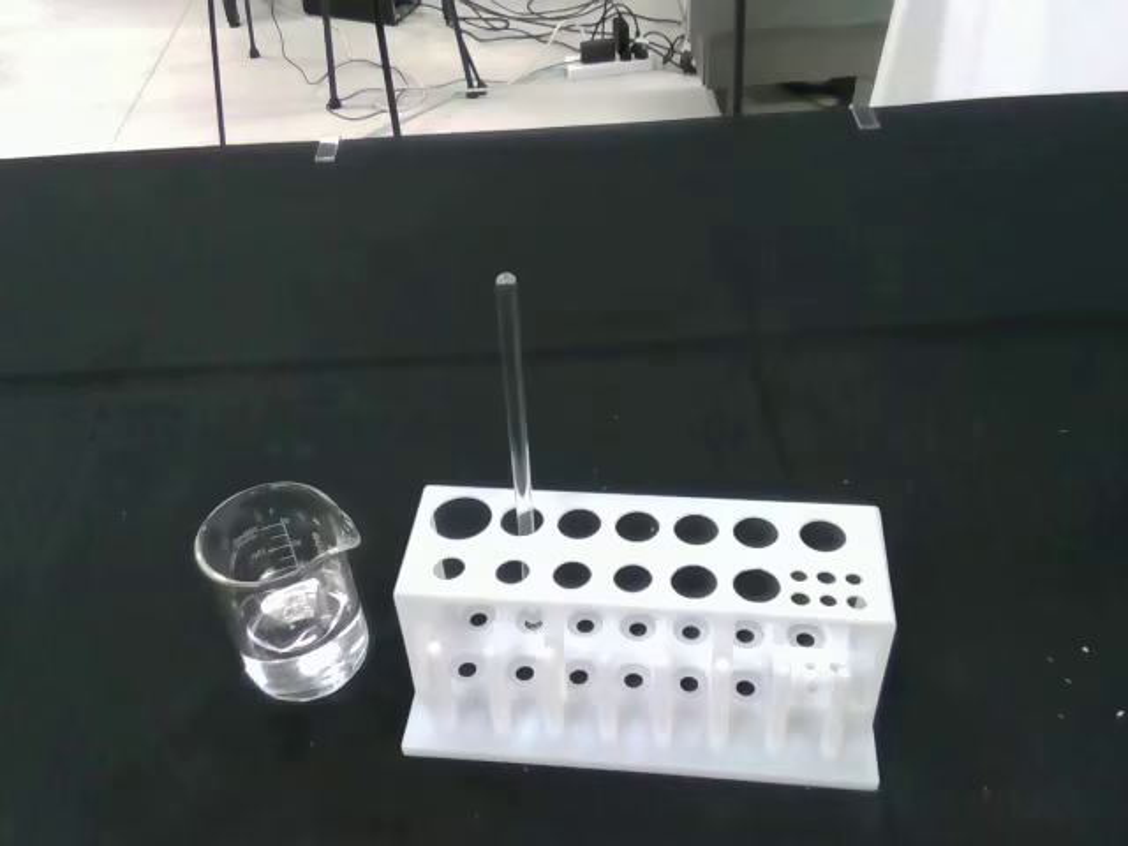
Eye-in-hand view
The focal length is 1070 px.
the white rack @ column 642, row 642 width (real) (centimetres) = 13.2
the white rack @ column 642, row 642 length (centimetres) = 22.7
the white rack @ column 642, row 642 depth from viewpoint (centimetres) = 50.9
